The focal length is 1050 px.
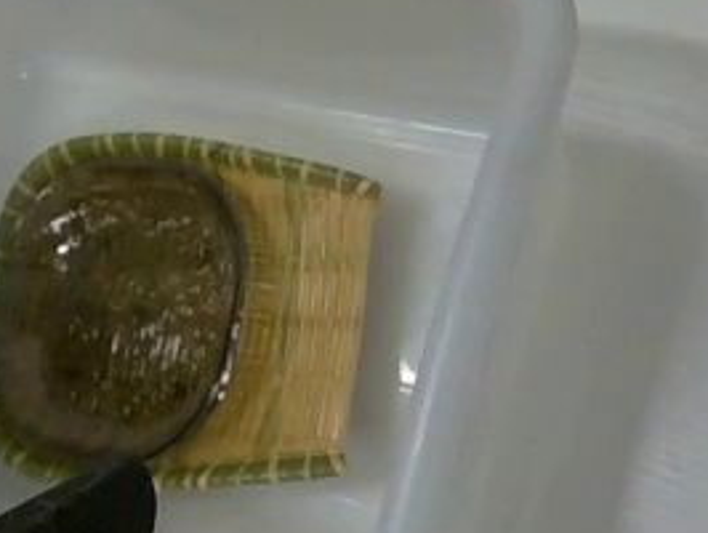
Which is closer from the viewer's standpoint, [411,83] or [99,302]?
[411,83]

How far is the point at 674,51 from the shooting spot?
1.448ft

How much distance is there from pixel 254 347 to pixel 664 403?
178 mm

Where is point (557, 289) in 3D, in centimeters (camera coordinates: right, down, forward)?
(8.7, 1.0, 44.3)

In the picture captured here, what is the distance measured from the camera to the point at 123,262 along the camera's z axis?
1.640 ft

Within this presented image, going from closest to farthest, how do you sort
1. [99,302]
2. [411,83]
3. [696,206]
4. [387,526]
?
[387,526]
[696,206]
[411,83]
[99,302]

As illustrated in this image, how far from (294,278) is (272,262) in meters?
0.01

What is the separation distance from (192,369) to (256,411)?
1.43 inches

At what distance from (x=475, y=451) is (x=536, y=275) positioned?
0.264ft

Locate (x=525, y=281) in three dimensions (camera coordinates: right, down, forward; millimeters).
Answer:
(75, 6, 451)

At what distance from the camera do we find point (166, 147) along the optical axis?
501 mm

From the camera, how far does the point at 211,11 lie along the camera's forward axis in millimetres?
465

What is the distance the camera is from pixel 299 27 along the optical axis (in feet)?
1.46

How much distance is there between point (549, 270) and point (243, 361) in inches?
5.47

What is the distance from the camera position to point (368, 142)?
0.49 metres

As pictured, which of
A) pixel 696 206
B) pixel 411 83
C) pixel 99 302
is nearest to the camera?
pixel 696 206

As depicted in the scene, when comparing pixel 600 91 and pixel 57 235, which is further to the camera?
pixel 57 235

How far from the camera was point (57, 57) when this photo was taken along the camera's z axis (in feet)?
1.92

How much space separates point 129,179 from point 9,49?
13.5 cm

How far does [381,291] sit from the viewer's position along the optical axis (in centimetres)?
47.7

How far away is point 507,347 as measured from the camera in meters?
0.45

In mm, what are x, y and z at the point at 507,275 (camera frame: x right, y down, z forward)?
(48, 3, 323)

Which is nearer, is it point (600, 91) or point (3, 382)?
point (600, 91)
